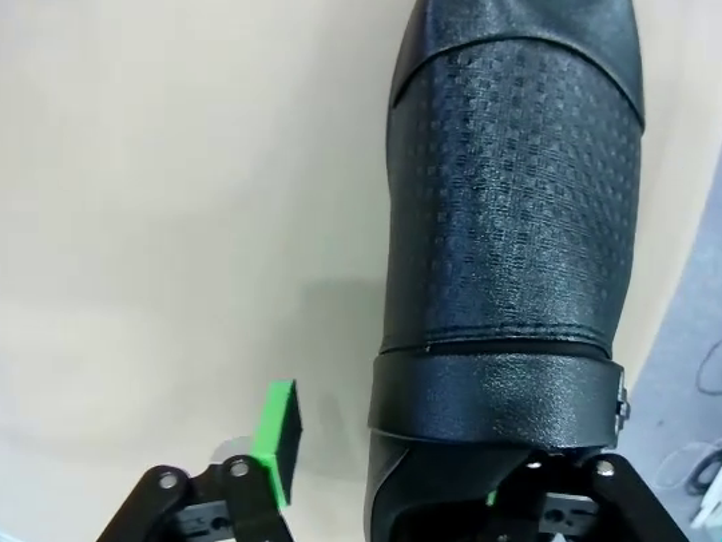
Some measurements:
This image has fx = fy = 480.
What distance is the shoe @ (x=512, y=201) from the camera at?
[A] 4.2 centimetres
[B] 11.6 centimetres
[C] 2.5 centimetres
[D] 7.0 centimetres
[B] 11.6 centimetres
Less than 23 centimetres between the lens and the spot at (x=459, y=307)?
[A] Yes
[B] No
[A] Yes
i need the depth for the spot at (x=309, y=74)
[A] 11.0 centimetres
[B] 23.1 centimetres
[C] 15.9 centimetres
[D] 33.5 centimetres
[C] 15.9 centimetres
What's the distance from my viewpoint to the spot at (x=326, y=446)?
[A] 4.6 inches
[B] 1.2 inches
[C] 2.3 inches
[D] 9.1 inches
[D] 9.1 inches
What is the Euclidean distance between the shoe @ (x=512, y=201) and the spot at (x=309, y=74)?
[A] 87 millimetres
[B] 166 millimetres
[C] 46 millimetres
[A] 87 millimetres
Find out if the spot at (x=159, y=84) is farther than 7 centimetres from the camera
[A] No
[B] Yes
[B] Yes
